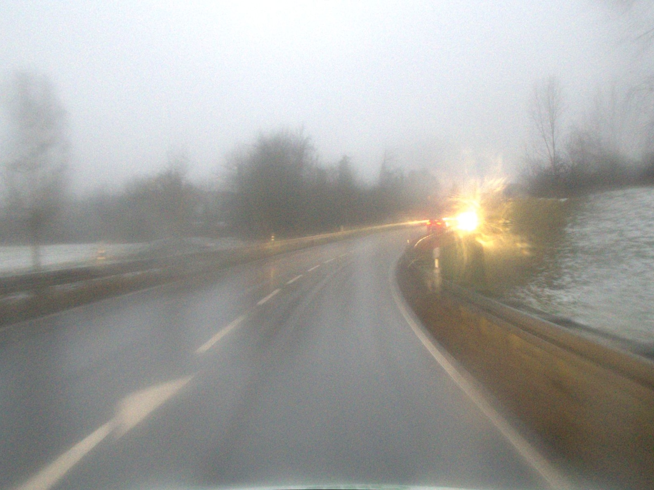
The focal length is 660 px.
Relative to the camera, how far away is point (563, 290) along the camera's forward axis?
2365cm

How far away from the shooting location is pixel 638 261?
76.1ft

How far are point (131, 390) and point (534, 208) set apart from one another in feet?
101

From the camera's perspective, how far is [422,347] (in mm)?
9865

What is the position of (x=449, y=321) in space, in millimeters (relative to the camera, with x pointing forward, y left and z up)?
(13369, -2481, -1482)

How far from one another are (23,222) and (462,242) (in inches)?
566

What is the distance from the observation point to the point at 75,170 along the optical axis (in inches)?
857

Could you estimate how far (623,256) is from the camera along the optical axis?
932 inches

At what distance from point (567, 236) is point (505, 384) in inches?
765

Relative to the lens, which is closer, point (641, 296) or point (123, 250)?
point (123, 250)

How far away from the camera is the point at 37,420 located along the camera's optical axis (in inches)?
214

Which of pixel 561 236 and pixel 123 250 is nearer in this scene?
pixel 123 250

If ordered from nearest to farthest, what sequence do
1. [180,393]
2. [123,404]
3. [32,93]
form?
[123,404]
[180,393]
[32,93]

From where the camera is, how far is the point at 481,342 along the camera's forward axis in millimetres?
10425

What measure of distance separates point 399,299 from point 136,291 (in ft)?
22.3

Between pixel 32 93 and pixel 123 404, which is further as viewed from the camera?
pixel 32 93

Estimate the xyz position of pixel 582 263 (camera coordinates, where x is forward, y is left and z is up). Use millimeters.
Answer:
(24162, -9335, -658)

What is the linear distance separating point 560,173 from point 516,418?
47028 millimetres

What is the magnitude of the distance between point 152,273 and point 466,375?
54.3 ft

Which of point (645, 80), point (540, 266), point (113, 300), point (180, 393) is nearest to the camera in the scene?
point (180, 393)

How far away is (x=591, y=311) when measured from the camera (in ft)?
71.6

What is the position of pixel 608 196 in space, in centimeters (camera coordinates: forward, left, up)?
(2662, -1134, 185)

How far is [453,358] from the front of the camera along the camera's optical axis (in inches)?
344
